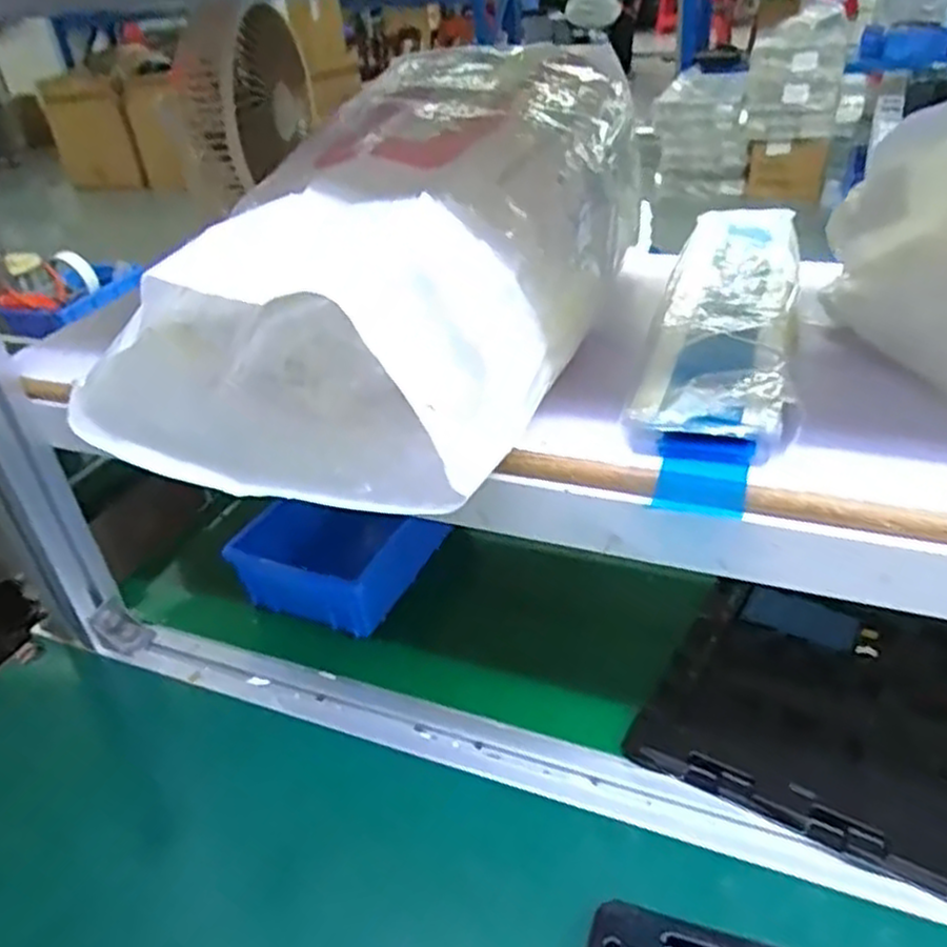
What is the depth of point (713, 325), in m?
0.500
